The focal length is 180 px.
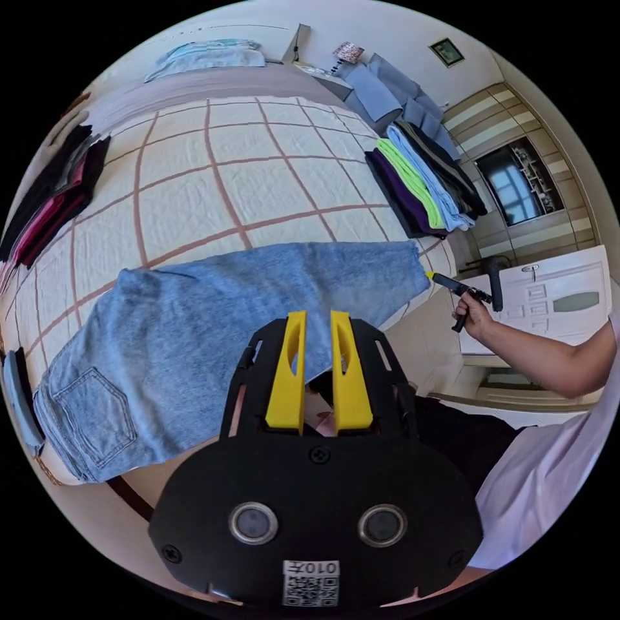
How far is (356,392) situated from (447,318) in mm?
2631

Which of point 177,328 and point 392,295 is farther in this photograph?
point 392,295

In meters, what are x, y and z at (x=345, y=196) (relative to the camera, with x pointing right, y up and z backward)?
(0.109, 0.383, -0.505)

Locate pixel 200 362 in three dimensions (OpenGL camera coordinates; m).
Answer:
(-0.202, -0.086, -0.286)

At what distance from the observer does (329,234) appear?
45.4 cm

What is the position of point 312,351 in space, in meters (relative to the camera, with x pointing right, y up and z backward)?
(0.002, -0.078, -0.380)

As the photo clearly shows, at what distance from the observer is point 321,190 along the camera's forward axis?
46.7 cm

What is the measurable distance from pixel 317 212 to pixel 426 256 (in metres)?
0.505

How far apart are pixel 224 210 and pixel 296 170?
26.9 cm

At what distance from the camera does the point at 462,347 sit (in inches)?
86.18

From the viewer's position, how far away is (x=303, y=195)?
43.8 centimetres

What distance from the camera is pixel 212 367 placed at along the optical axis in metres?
0.294

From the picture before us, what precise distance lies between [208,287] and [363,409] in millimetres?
327

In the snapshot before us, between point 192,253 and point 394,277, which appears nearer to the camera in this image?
point 192,253

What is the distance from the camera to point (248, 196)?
37.4cm

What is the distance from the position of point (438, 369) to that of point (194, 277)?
249.2 cm

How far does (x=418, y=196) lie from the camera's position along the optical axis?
503mm

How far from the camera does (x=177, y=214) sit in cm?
30.1

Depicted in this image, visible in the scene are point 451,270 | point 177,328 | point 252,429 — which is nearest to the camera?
point 252,429

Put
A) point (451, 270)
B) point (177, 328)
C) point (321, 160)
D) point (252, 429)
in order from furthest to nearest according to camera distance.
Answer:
point (451, 270)
point (321, 160)
point (177, 328)
point (252, 429)

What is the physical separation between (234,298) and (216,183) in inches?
12.29

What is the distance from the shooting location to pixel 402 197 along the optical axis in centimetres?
55.5

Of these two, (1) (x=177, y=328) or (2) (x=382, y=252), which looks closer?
(1) (x=177, y=328)
